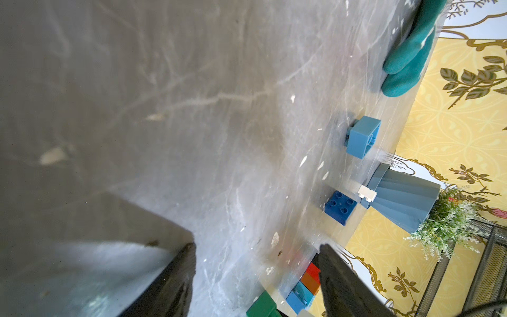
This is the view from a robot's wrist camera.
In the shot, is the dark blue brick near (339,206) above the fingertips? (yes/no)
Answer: yes
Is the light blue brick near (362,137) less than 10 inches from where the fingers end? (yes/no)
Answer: yes
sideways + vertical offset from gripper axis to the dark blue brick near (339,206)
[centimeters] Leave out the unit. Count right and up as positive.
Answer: (+12.2, -8.8)
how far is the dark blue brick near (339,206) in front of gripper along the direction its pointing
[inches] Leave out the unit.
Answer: 5.2
